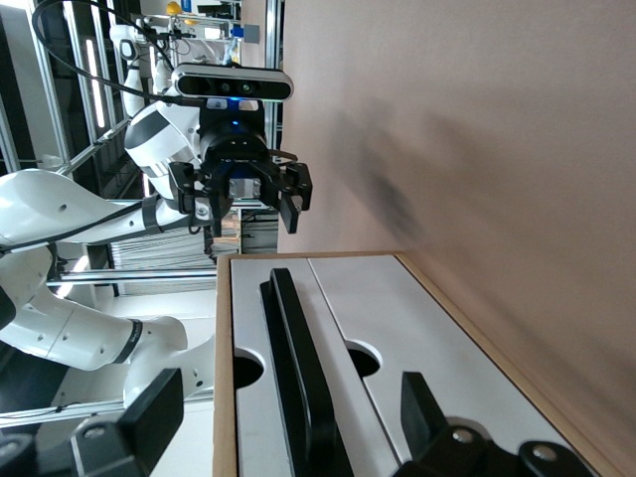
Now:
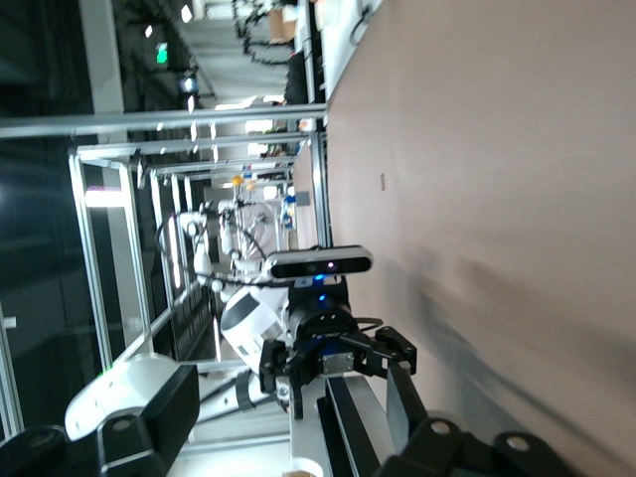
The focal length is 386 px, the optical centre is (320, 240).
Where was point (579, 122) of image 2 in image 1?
out of view
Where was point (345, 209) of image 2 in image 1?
[302, 33]
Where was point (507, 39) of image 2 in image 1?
out of view
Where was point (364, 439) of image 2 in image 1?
moved
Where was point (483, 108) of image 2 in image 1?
out of view
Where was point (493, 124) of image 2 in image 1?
out of view
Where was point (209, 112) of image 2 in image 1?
out of view
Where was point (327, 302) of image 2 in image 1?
moved
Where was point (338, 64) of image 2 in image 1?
out of view
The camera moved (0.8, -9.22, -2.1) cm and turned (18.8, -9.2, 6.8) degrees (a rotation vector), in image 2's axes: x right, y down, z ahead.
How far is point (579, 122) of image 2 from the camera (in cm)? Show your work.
In image 1: out of view, so can't triangulate
Depth by eye ≈ 23.0 cm
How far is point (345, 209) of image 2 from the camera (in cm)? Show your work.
In image 1: (302, 33)
Lens distortion: small
Without the rotation = (302, 33) rotated by (-18.8, 9.2, -6.8) degrees = (348, 175)
Parallax in y = 175 - 209 = -34 px
Pixels from centre = 175 - 240 = -65 px
Depth = (focal length · move down - pixels from centre · move ahead) / parallax = (386 · (-9.22) - (-65) · (-2.1)) / (-34) = (-3558.92 - 136.5) / (-34) = -3695.42 / (-34) = 108.7 cm
